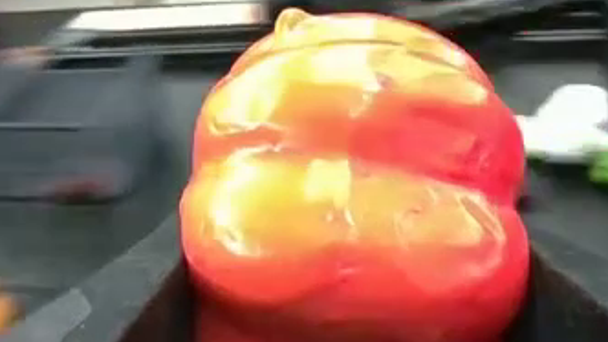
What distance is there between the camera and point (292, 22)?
103mm

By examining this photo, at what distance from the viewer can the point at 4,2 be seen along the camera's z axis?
359.2 centimetres

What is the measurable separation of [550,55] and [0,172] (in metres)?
0.54

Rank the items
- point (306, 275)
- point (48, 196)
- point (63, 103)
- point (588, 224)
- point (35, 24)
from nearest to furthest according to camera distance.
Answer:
1. point (306, 275)
2. point (588, 224)
3. point (48, 196)
4. point (63, 103)
5. point (35, 24)

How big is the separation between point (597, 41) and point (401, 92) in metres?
0.61

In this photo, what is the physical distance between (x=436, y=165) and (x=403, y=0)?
16.9cm

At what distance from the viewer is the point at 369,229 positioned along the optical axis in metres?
0.08

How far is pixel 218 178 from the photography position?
9.1 cm

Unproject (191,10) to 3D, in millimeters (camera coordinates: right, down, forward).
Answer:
(-157, -224, 809)

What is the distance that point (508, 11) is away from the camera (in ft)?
0.77

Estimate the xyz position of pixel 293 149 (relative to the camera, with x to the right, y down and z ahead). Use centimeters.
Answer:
(-0.2, -0.3, 9.1)

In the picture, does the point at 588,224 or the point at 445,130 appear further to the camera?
the point at 588,224

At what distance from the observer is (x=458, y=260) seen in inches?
3.28

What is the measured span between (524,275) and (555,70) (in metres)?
0.55

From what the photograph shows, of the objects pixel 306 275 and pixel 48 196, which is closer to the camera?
pixel 306 275

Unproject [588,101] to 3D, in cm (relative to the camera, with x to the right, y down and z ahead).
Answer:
(22.0, -5.4, 45.9)

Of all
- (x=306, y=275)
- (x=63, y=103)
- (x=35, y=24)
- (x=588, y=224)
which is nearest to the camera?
(x=306, y=275)

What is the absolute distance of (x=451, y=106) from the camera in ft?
0.30

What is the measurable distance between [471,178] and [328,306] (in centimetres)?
3.0

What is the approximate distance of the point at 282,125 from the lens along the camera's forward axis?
3.60 inches

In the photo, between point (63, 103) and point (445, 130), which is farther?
point (63, 103)

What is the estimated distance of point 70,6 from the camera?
11.105 feet

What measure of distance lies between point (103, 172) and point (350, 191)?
43.9 centimetres
